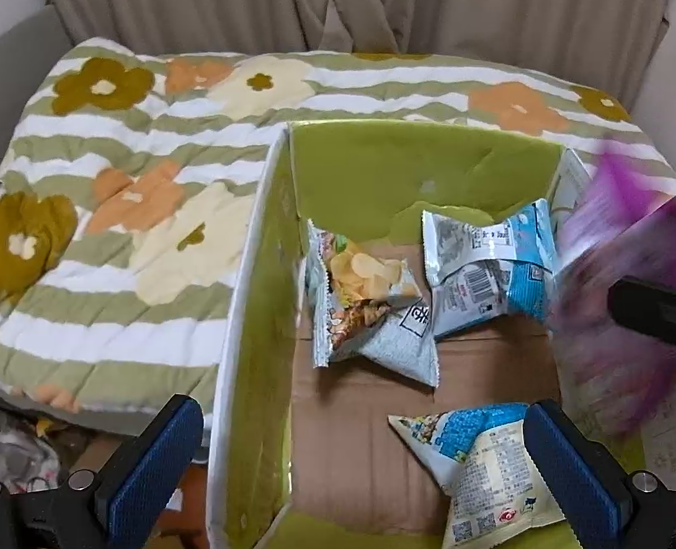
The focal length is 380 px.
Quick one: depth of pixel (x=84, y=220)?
71.3 cm

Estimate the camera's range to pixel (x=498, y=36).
108.3 cm

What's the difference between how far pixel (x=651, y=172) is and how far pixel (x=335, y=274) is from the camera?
57.3 cm

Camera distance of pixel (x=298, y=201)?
36.2 cm

